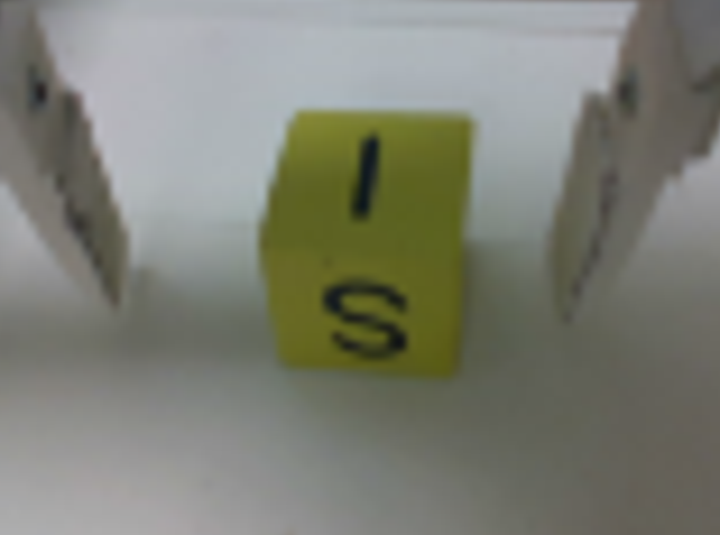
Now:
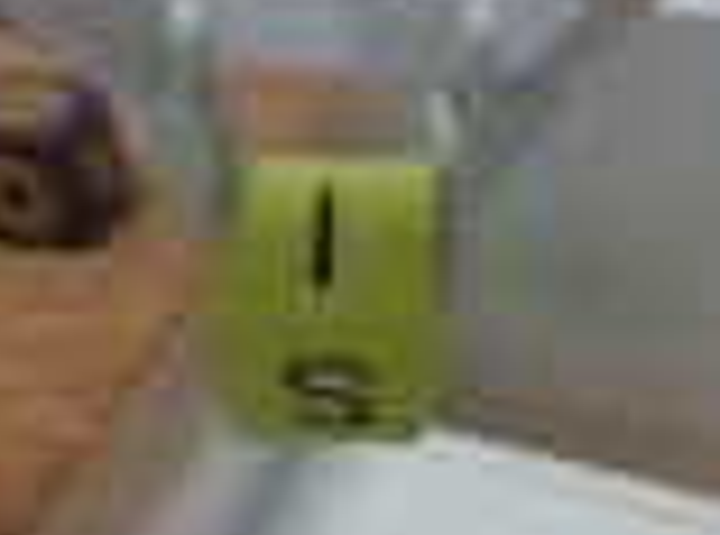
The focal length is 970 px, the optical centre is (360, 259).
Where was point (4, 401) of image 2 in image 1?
out of view
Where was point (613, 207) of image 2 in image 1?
out of view
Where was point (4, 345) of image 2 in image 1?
out of view
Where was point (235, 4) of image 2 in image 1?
out of view
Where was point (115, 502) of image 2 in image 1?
out of view
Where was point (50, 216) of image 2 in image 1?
out of view
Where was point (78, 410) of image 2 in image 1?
out of view
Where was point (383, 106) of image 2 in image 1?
out of view
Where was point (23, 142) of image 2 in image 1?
out of view
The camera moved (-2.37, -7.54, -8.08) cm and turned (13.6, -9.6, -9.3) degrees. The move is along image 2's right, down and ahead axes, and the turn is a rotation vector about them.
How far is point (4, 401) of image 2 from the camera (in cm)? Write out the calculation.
In image 1: out of view, so can't triangulate
Depth ≈ 21.9 cm
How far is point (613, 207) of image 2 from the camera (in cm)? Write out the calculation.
In image 1: out of view, so can't triangulate
Depth ≈ 36.2 cm
